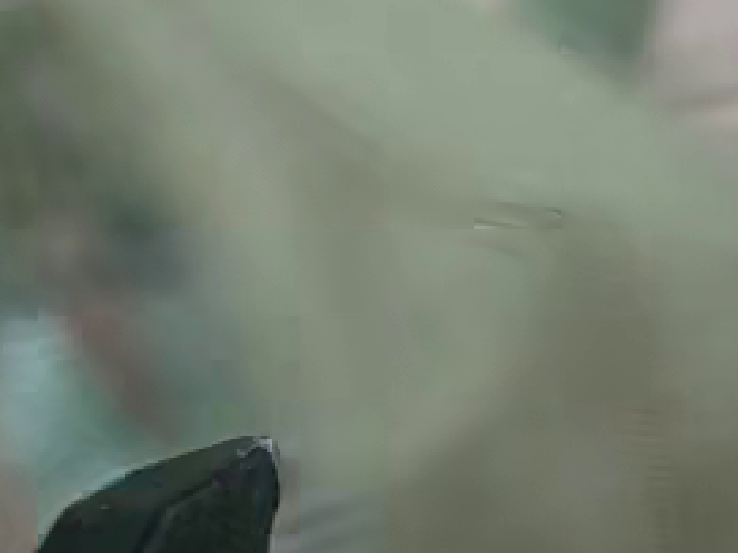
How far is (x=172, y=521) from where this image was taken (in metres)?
0.08

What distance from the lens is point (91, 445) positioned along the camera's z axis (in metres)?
0.24

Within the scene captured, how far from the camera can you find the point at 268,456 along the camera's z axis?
0.335 ft

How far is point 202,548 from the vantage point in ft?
0.28

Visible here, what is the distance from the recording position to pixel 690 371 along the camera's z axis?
15.5 centimetres
